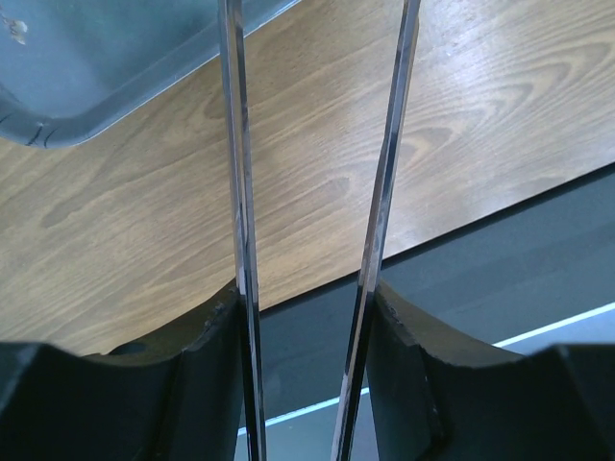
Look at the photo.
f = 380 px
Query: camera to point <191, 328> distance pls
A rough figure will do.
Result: 4 in
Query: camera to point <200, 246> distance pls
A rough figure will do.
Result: 10 in
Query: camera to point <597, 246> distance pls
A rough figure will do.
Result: 10 in
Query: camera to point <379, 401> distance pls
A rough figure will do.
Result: 4 in
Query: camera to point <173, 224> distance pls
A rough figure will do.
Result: 10 in
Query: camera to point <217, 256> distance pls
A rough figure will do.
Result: 10 in
